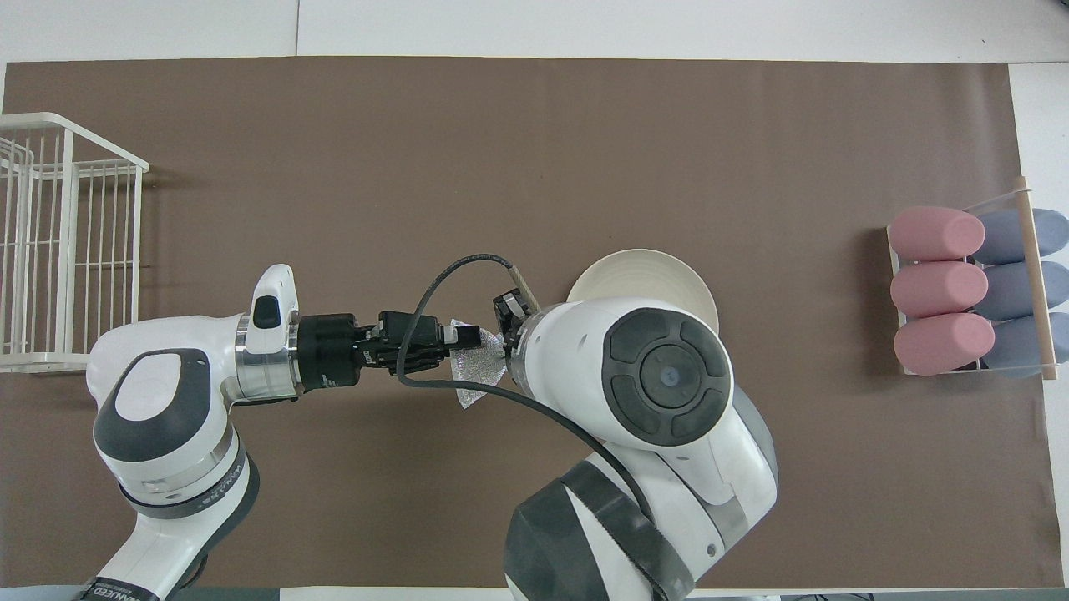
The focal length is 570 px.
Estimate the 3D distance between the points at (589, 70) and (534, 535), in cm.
76.0
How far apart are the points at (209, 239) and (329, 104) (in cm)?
27.6
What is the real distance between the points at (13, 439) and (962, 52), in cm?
156.4
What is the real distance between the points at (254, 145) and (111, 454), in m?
0.575
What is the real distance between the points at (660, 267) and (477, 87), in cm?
39.7
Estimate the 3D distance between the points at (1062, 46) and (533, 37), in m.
0.828
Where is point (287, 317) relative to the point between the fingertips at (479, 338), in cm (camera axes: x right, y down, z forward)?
-17.8, -2.4, -6.0
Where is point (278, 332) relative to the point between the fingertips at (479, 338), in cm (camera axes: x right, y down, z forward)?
-17.9, -1.1, -7.9
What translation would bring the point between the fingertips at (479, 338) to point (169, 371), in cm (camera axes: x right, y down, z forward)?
-24.7, 1.9, -13.1
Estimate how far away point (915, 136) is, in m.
0.884
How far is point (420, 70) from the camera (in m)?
0.889
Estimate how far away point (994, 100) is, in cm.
88.6
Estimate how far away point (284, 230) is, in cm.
87.0
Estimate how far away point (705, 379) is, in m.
0.289
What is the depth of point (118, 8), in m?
0.920
